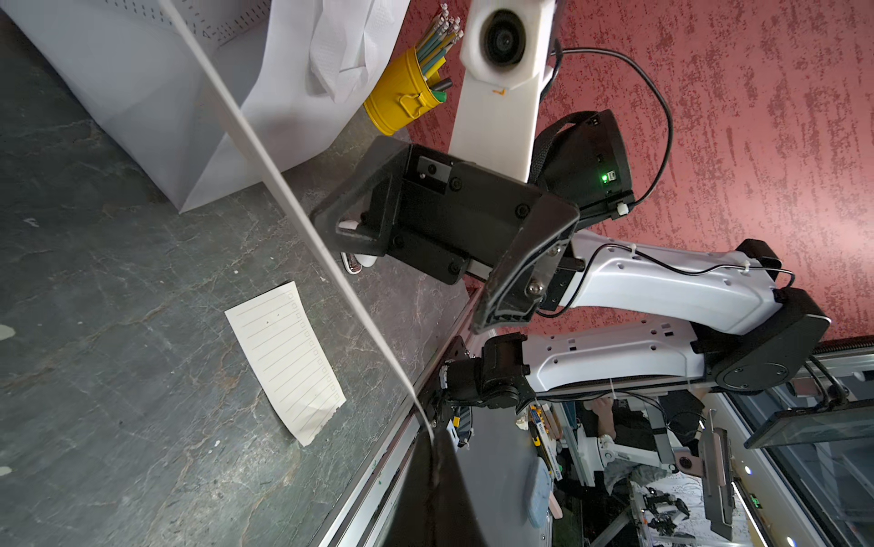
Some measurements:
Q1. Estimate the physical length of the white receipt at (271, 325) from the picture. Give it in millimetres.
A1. 131

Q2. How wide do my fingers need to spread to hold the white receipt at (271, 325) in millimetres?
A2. 66

